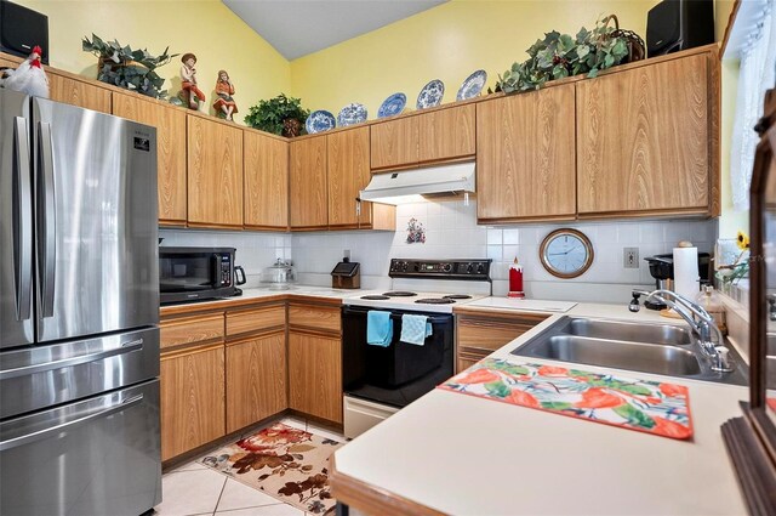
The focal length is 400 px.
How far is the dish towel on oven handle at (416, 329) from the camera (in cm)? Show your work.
Edge pixels: (400, 330), (432, 330)
Physical size ≈ 18.1 cm
Size in the image = 432 - 400 = 32 px
Depth = focal length · physical size / size in the image = 400 · 18.1 / 32 = 226.3 cm
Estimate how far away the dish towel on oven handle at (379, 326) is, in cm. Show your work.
Edge pixels: (379, 310), (379, 346)
Physical size ≈ 21.9 cm
Size in the image = 346 - 310 = 36 px
Depth = focal length · physical size / size in the image = 400 · 21.9 / 36 = 243.3 cm
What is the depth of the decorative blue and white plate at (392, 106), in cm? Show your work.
Edge pixels: (378, 108), (407, 101)
Physical size ≈ 22.1 cm
Size in the image = √((407 - 378)² + (108 - 101)²) = 30 px
Depth = focal length · physical size / size in the image = 400 · 22.1 / 30 = 294.7 cm
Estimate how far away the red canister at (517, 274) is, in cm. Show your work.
Edge pixels: (516, 256), (516, 297)
Physical size ≈ 26.2 cm
Size in the image = 297 - 256 = 41 px
Depth = focal length · physical size / size in the image = 400 · 26.2 / 41 = 255.6 cm
